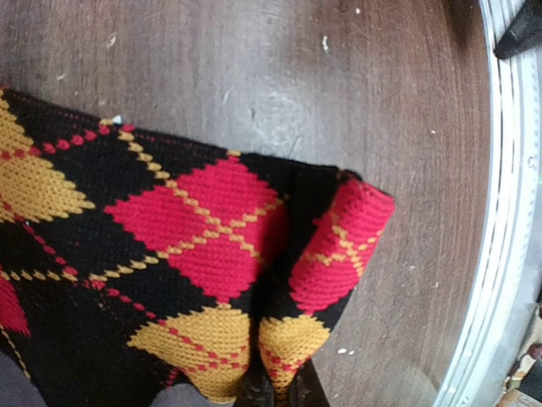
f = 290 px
| the argyle sock near (x=151, y=245) side-to-side offset | 0.032 m to the left. |
| the argyle sock near (x=151, y=245) vertical misalignment, end effector frame | 0.052 m up. |
